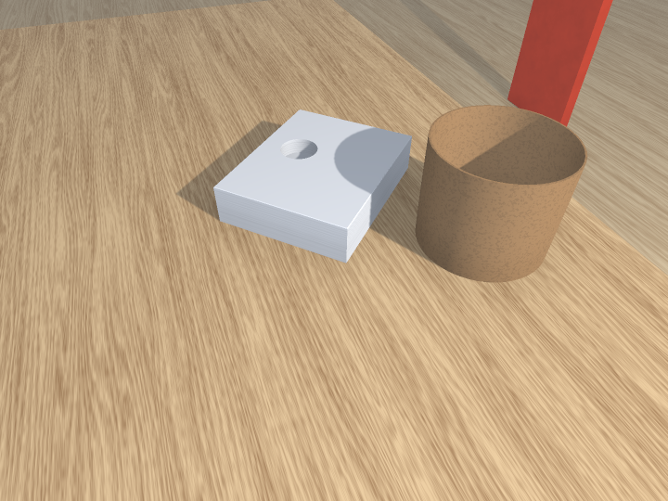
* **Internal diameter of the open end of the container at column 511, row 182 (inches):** 4.4
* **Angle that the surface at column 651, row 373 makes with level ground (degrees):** 0
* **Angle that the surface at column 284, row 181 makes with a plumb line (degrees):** 90
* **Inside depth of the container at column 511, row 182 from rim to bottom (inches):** 3.6
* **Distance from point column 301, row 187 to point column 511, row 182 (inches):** 7.5
